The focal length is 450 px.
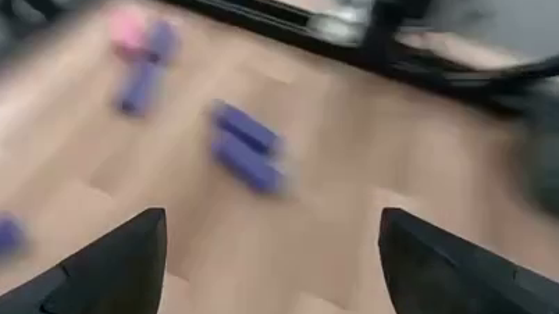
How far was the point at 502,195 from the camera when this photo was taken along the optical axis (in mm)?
487

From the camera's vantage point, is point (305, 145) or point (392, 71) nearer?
point (305, 145)

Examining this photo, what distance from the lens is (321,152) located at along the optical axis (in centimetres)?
47.2

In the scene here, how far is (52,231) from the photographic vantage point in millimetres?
331

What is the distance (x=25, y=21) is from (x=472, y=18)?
2.888 meters

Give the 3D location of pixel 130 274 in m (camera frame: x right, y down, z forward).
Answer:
(-0.026, 0.020, 0.076)

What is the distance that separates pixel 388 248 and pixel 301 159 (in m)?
0.354

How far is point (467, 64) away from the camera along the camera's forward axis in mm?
626

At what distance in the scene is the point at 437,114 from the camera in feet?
1.873

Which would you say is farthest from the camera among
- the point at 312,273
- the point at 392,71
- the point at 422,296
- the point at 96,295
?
the point at 392,71

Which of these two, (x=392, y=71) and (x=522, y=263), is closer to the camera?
(x=522, y=263)

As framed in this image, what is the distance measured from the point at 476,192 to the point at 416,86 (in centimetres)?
18.0

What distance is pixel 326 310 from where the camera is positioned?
343mm

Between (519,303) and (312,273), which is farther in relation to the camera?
(312,273)

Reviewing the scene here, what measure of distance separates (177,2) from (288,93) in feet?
0.749

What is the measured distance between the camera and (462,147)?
0.532 m

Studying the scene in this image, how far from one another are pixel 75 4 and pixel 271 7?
26.7 centimetres

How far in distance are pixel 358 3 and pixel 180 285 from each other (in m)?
0.521

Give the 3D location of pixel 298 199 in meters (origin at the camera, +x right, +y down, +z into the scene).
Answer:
(0.016, 0.039, 0.417)

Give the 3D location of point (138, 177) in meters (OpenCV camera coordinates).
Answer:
(-0.125, 0.018, 0.388)

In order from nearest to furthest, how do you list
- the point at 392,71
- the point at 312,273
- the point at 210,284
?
the point at 210,284 → the point at 312,273 → the point at 392,71

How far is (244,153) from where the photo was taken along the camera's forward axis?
422 mm

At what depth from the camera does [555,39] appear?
2.869 metres
